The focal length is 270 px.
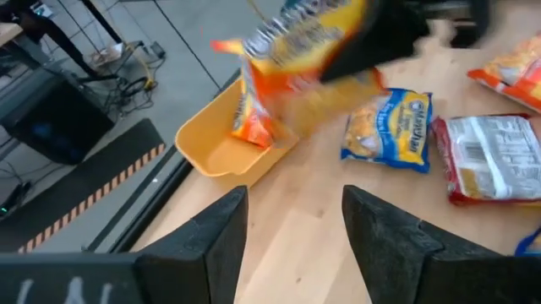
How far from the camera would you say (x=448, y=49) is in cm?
47.6

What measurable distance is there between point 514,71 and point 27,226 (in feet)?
8.446

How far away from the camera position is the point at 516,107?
1.222 feet

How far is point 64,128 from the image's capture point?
2.012 meters

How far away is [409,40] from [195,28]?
3.181 metres

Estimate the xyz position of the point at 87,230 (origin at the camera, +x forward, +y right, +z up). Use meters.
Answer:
(1.661, -1.135, -0.463)

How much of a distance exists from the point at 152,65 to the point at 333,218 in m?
2.859

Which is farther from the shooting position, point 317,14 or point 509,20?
point 509,20

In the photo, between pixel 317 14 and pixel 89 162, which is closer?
pixel 317 14

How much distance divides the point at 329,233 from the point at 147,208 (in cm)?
29.4

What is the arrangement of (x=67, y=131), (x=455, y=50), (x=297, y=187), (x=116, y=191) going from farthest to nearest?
(x=67, y=131) → (x=116, y=191) → (x=455, y=50) → (x=297, y=187)

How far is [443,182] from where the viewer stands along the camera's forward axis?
0.343 meters

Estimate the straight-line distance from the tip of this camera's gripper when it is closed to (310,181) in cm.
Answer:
29.9

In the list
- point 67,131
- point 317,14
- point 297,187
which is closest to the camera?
point 317,14

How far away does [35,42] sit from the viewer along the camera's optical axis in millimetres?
2147

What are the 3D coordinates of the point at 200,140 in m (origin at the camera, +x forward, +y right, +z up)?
(0.471, -0.124, 0.024)

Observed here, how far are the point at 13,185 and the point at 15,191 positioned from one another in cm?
8.9

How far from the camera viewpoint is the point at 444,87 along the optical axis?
16.96 inches

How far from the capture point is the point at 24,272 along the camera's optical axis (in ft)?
0.115

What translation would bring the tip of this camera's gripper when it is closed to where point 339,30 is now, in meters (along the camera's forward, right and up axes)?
(0.096, 0.040, 0.112)

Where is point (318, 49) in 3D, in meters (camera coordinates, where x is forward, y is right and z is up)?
(0.206, 0.034, 0.080)

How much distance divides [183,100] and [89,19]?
6.159 ft

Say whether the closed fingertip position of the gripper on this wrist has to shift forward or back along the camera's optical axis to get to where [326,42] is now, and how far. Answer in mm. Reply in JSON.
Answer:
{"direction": "forward", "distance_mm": 96}

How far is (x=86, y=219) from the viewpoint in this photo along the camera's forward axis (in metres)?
1.720

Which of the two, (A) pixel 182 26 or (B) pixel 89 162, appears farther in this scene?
(A) pixel 182 26

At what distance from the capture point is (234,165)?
1.513 feet

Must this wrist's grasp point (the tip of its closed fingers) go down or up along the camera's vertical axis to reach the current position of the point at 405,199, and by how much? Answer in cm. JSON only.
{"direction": "down", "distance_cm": 3.8}
